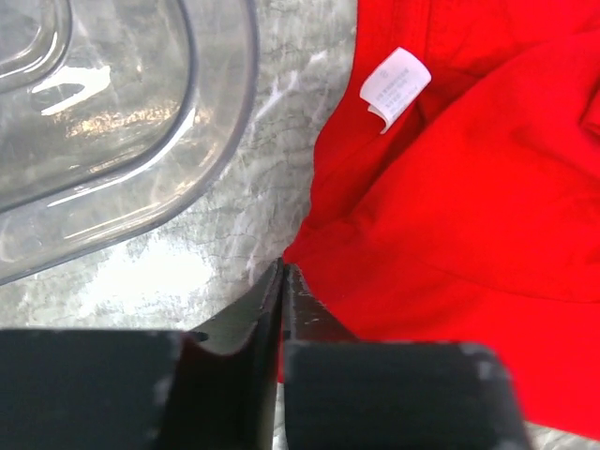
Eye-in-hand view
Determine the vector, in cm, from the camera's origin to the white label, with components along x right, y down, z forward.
(4.0, -5.8, 14.1)
